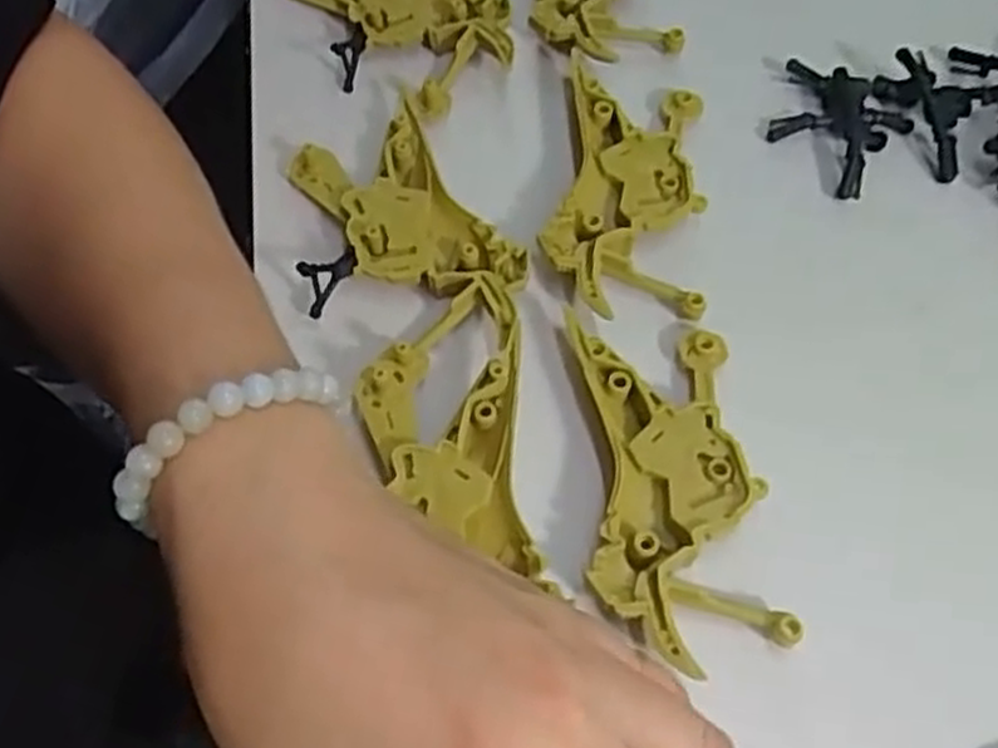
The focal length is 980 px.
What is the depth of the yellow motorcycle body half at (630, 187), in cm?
31.9
